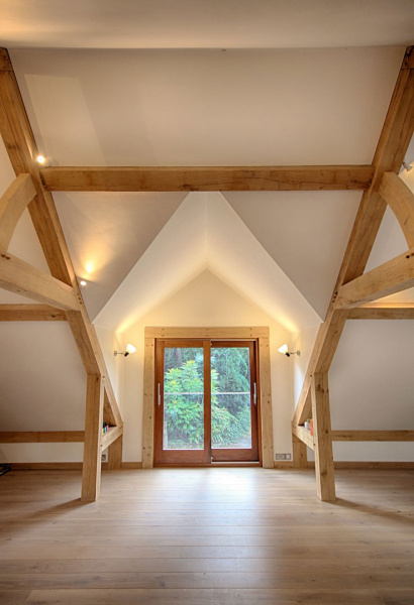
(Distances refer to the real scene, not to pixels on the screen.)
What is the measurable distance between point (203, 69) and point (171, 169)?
64 cm

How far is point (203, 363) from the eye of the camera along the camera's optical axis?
4.76 metres

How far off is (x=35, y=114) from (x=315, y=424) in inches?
140

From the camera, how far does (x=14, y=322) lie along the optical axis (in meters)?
3.33

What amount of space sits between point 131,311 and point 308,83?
286 cm

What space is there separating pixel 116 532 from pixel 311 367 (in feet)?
7.77

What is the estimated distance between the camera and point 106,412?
410 centimetres

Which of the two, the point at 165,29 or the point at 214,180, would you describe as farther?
the point at 214,180

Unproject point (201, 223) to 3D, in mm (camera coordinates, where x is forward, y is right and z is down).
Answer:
(3070, -51, -731)

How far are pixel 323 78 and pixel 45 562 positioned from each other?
12.0 ft

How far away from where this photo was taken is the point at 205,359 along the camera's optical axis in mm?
4742

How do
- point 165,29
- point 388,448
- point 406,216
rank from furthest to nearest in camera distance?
point 388,448, point 406,216, point 165,29

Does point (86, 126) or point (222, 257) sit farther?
point (222, 257)

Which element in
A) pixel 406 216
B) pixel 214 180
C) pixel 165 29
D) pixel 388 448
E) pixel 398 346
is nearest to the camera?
pixel 165 29

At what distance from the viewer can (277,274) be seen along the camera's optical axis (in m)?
3.14

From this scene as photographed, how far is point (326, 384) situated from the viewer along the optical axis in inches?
136

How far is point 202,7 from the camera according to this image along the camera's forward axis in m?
1.33

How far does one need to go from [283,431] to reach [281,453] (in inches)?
11.4

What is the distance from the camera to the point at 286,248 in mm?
2822

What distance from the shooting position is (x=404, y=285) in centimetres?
207

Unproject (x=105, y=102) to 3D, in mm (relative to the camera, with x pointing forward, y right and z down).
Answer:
(2088, -636, -1257)

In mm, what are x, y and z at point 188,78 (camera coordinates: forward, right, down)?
(1981, -111, -1337)

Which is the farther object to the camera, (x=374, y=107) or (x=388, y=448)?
(x=388, y=448)
